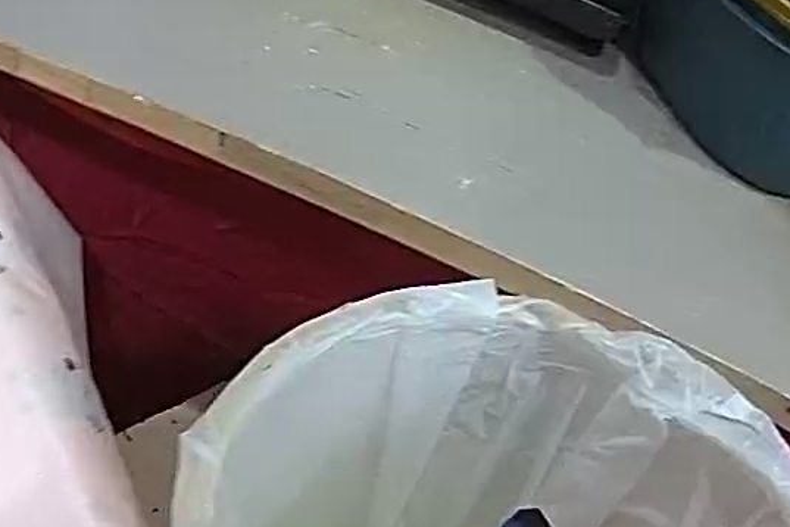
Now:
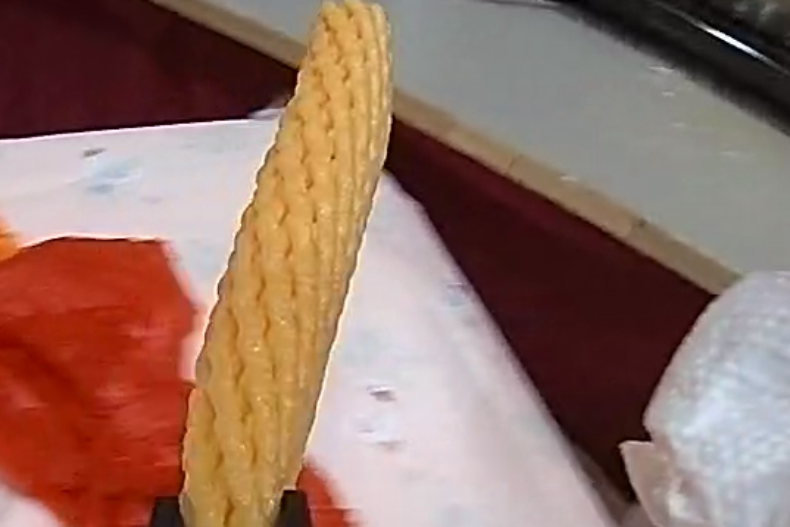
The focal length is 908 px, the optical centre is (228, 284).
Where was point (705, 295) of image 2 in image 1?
[321, 211]
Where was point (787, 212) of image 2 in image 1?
[447, 105]
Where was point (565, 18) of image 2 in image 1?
out of view
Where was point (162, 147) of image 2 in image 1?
out of view
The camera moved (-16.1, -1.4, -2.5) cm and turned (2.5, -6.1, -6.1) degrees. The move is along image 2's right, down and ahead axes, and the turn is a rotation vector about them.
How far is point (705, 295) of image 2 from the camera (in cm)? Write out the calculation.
Same point in image 1: (321, 211)
Lens distortion: too large to triangulate
Depth ≈ 42.6 cm
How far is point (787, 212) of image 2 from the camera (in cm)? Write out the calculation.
Same point in image 1: (447, 105)
Lens distortion: too large to triangulate
Depth ≈ 45.6 cm
